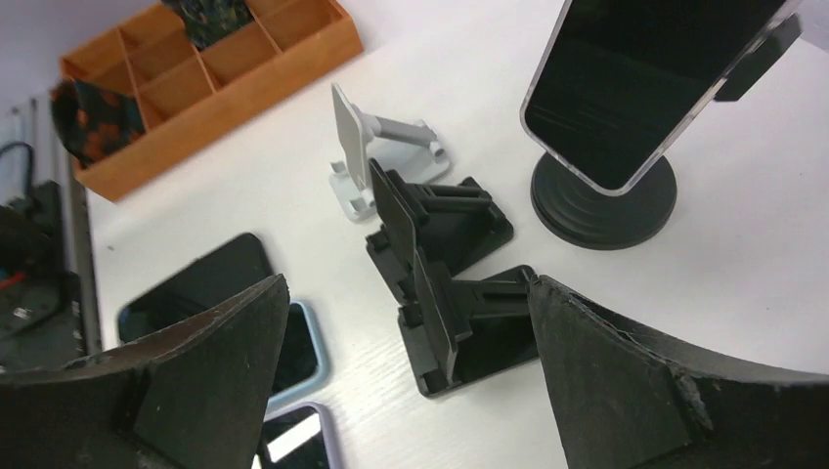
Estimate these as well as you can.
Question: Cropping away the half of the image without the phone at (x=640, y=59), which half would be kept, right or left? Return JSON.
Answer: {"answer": "right"}

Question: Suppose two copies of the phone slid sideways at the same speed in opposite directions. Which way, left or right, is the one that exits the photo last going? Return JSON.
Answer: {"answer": "left"}

